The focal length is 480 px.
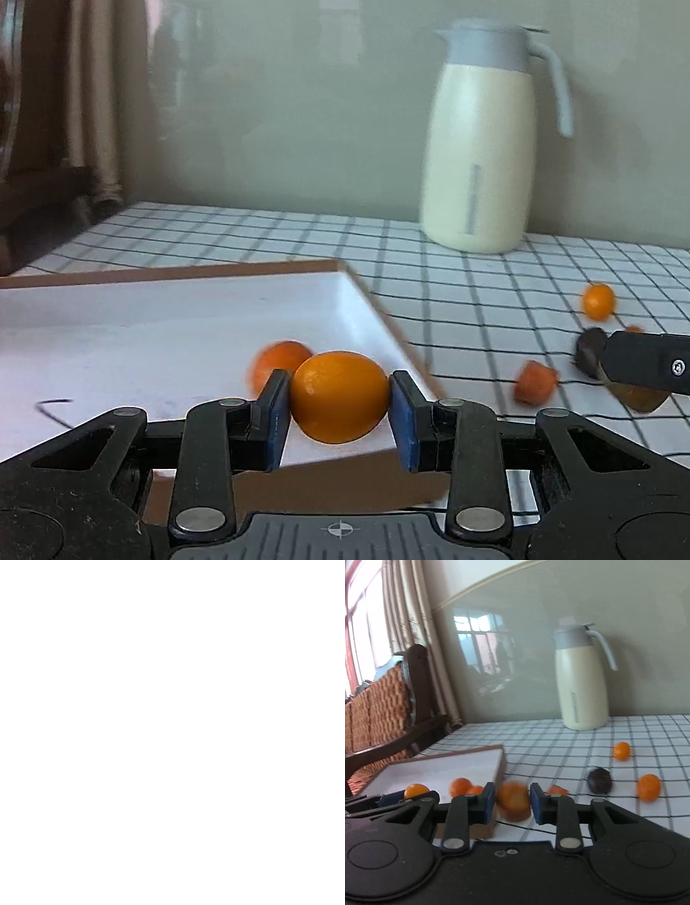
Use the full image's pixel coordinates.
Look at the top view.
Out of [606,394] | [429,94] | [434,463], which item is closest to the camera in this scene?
[434,463]

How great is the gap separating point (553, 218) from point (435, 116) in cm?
25.6

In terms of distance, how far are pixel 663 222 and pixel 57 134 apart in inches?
37.71

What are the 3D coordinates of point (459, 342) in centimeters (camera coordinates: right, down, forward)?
(9.0, 4.9, 36.6)

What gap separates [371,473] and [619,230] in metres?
0.628

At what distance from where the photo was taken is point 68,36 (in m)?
0.576

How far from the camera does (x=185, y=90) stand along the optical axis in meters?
0.657

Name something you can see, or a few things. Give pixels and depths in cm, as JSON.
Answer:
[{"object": "shallow white box", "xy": [118, 330], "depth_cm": 34.1}, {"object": "smooth orange fruit", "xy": [339, 395], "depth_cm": 13.4}]

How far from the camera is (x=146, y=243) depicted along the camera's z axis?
53.4 centimetres

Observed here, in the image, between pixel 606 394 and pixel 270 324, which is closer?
pixel 606 394

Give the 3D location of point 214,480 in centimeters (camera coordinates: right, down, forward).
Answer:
(-2.1, 3.3, 7.1)

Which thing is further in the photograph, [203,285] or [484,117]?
[484,117]

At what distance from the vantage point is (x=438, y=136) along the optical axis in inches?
20.77

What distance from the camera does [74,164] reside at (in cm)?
65.7

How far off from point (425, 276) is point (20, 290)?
1.250 feet

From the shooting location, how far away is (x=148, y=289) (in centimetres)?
35.0

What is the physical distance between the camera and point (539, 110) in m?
0.599

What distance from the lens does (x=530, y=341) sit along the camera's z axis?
0.368m
